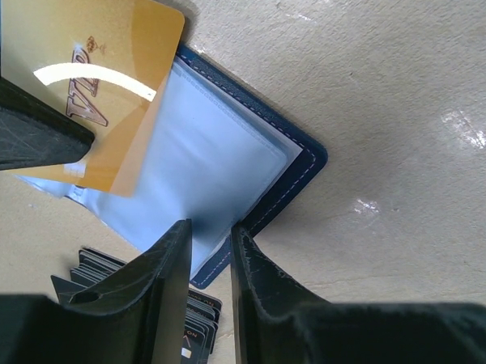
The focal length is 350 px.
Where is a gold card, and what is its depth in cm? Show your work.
Position in the image: (91, 35)
Opposite edges: (2, 64), (159, 97)
Size in the image = sqrt((159 - 2)**2 + (97 - 64)**2) = 160 px
Physical size ~ 5.8 cm
Distance from the camera = focal length * physical size / size in the image = 350 * 5.8 / 160 = 12.7 cm
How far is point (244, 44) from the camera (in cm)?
11.2
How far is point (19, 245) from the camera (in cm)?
22.5
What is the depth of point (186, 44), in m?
0.118
